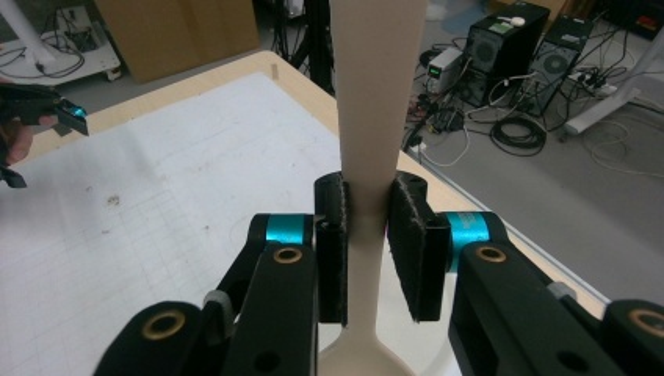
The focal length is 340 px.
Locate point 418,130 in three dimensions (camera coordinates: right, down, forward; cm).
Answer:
(38.9, -25.2, 151.6)

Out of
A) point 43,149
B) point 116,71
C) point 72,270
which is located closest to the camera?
point 72,270

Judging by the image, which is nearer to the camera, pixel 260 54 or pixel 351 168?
pixel 351 168

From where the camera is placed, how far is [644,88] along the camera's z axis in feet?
5.388

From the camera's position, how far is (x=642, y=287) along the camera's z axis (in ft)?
3.381

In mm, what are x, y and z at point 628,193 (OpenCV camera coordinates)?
(1099, 22, 1249)

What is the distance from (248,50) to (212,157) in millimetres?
1643

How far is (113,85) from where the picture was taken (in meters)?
1.850

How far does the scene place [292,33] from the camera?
1.966 metres

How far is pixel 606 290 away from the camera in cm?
103.0

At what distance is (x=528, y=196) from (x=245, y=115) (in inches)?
44.08

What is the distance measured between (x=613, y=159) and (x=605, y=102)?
0.931 ft

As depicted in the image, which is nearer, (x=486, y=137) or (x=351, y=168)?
(x=351, y=168)

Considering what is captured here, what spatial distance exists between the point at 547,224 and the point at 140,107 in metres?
1.275

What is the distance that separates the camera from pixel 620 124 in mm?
1491

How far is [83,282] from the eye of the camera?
0.404m

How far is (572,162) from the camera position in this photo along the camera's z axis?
1.360 m
